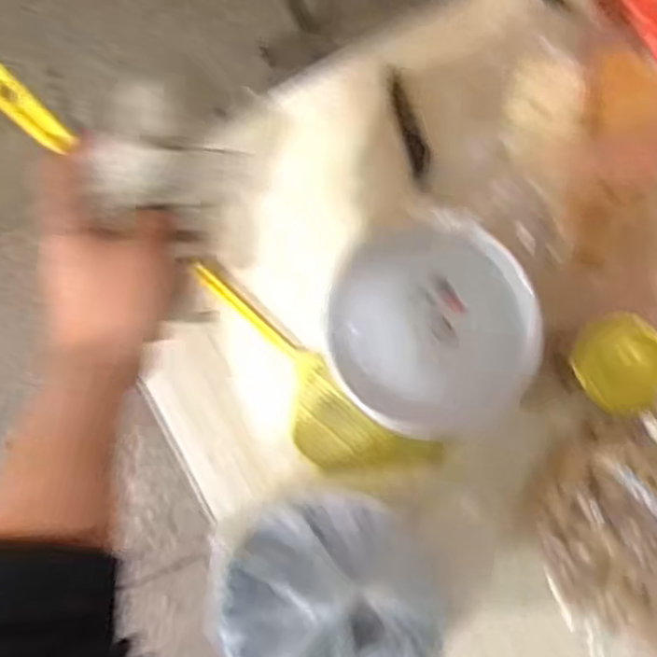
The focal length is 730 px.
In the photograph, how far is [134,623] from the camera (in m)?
1.15

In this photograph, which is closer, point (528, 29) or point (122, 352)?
point (122, 352)

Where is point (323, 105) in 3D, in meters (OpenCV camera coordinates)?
(-0.001, -0.175, 0.573)

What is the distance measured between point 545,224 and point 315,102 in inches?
8.30

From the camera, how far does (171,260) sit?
1.383ft

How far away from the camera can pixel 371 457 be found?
0.57m

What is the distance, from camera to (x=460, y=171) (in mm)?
537

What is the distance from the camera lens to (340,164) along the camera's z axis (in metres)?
0.58

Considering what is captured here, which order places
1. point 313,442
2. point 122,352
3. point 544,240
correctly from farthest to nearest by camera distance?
point 313,442 → point 544,240 → point 122,352

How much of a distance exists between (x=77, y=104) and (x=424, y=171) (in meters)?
0.84

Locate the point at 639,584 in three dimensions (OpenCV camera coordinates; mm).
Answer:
(234, 191, 522)

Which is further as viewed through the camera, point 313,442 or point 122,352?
point 313,442

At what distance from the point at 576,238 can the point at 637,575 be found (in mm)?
256

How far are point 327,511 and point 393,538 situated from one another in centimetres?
4.3

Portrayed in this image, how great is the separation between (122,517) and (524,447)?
0.77 meters

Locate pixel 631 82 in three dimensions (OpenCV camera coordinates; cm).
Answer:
(21.2, -17.1, 48.1)

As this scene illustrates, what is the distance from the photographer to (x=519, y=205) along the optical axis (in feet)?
1.50

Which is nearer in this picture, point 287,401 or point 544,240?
point 544,240

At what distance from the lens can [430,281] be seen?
54.4 centimetres

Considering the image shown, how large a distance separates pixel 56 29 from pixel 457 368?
0.98 m

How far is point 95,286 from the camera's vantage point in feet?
1.26

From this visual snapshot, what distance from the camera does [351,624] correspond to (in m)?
0.44

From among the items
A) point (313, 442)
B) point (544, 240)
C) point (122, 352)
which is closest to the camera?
point (122, 352)
